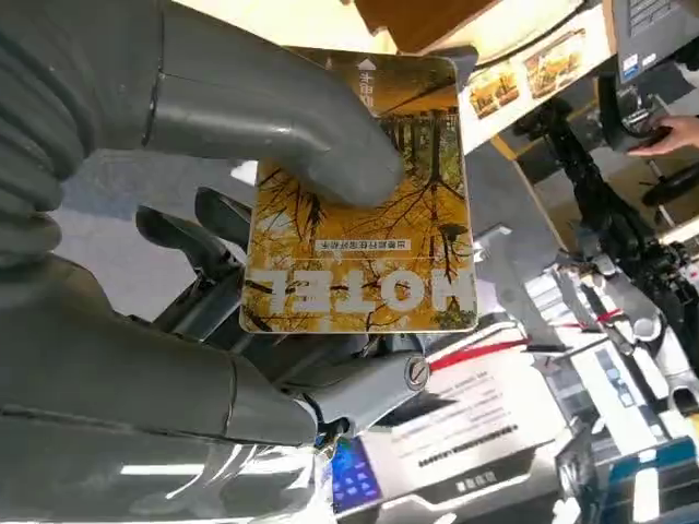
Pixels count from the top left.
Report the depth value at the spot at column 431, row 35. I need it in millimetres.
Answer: 208 millimetres
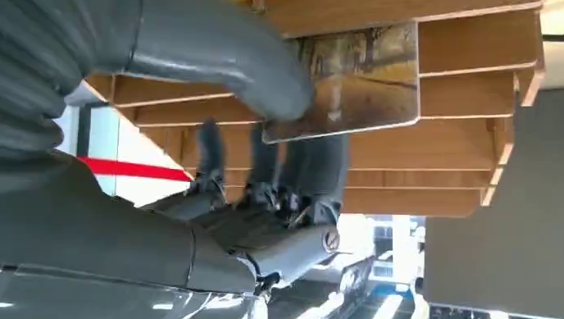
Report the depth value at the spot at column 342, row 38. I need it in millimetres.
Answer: 125 millimetres
